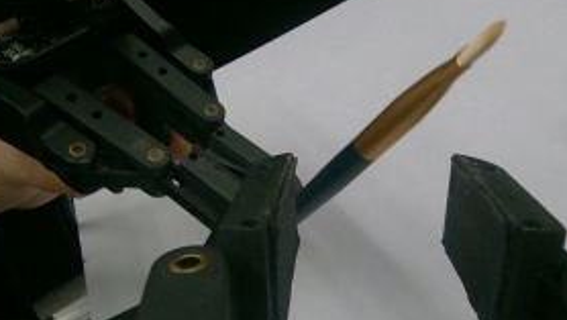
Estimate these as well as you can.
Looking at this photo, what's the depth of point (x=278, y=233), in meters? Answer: About 0.080 meters from the camera.
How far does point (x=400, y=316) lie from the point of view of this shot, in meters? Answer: Looks like 0.190 meters.
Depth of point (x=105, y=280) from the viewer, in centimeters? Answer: Roughly 29.1 centimeters.
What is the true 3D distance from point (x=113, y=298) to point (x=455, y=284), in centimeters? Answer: Straight line: 19.9 centimeters.
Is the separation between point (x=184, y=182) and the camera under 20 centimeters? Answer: yes
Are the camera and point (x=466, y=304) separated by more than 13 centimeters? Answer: yes
